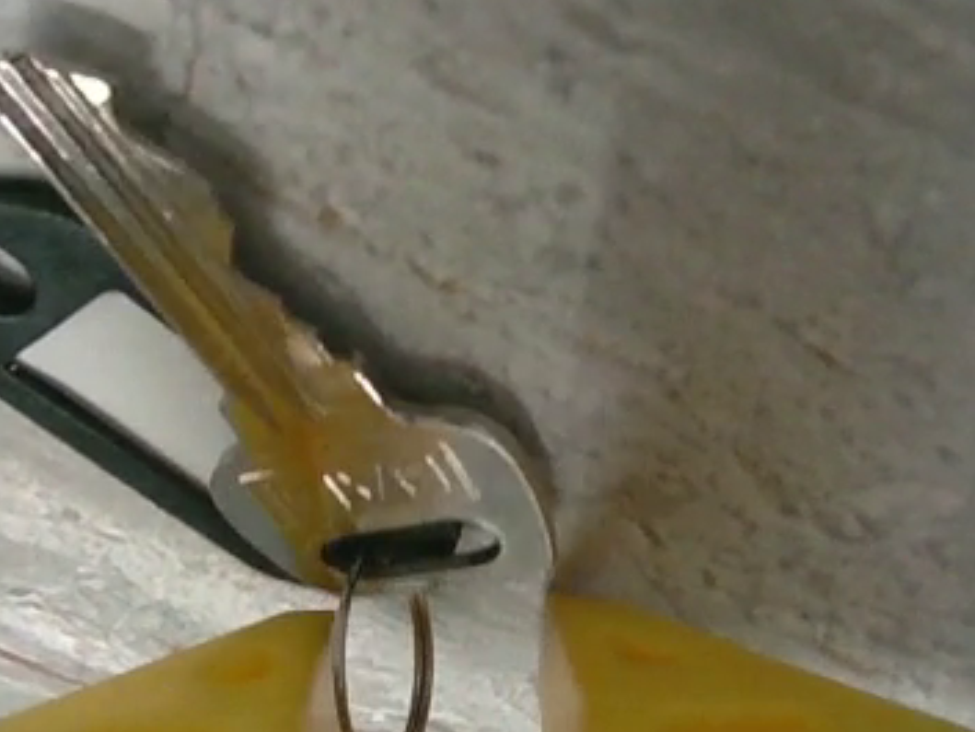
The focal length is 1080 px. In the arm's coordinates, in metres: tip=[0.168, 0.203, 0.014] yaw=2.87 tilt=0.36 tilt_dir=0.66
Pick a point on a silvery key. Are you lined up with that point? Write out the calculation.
Silvery key: at (194, 288)
Going straight down, the gripper lands at: (454, 608)
Gap right in the picture ≈ -0.016 m
Gap up in the picture ≈ 0.041 m
Picture right, in the arm's axes = (cos(yaw), sin(yaw)) = (cos(2.87), sin(2.87)) = (-0.963, 0.268)
Picture up, in the arm's axes = (-sin(yaw), cos(yaw)) = (-0.268, -0.963)
Move = gap right × picture right + gap up × picture up = -0.016 × (-0.963, 0.268) + 0.041 × (-0.268, -0.963) = (0.004, -0.044) m
New position = tip + move = (0.168, 0.203) + (0.004, -0.044) = (0.172, 0.159) m
Length of the move = √(0.004² + (-0.044)²) = 0.044 m
Lined up (within 0.02 m)? 0.044 ≥ 0.02, so no
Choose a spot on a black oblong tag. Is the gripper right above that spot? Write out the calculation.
Black oblong tag: at (29, 330)
Going straight down, the gripper lands at: (454, 608)
Gap right in the picture ≈ -0.031 m
Gap up in the picture ≈ 0.033 m
Picture right, in the arm's axes = (cos(yaw), sin(yaw)) = (cos(2.87), sin(2.87)) = (-0.963, 0.268)
Picture up, in the arm's axes = (-sin(yaw), cos(yaw)) = (-0.268, -0.963)
Move = gap right × picture right + gap up × picture up = -0.031 × (-0.963, 0.268) + 0.033 × (-0.268, -0.963) = (0.021, -0.040) m
New position = tip + move = (0.168, 0.203) + (0.021, -0.040) = (0.189, 0.163) m
Length of the move = √(0.021² + (-0.040)²) = 0.045 m
Lined up (within 0.02 m)? 0.045 ≥ 0.02, so no
